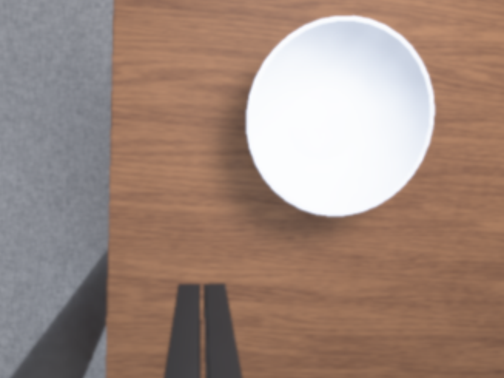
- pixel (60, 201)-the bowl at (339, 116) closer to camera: bowl at (339, 116)
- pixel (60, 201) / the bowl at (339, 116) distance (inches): 35
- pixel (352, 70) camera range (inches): 17
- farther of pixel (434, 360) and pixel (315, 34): pixel (434, 360)
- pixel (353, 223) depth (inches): 18
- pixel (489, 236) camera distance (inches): 19
